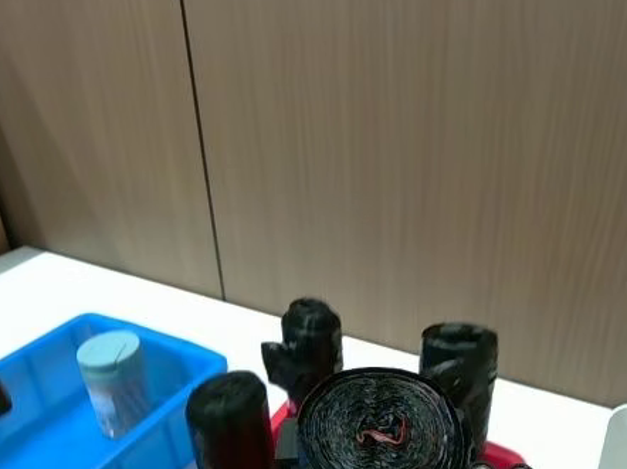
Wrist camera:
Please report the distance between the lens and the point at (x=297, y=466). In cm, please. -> 14.9
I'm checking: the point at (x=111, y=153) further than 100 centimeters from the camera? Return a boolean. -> False
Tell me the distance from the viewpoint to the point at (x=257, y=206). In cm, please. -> 61.3
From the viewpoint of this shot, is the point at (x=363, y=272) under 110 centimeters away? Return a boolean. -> True
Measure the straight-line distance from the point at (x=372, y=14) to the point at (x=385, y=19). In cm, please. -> 1.2
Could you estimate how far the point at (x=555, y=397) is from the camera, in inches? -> 19.9
